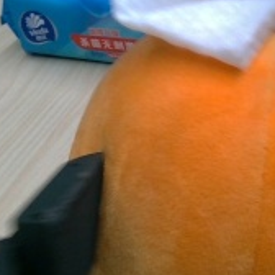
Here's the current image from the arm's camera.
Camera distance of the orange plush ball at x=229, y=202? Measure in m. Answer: 0.070 m
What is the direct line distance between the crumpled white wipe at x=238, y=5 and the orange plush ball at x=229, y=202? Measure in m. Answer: 0.050 m
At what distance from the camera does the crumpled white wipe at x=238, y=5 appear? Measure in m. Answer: 0.088 m
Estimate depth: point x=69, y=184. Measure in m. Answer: 0.077 m
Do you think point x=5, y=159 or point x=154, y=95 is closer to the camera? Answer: Point x=154, y=95
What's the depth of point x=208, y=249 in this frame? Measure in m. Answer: 0.068 m
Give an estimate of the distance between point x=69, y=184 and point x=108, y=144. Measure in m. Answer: 0.017 m
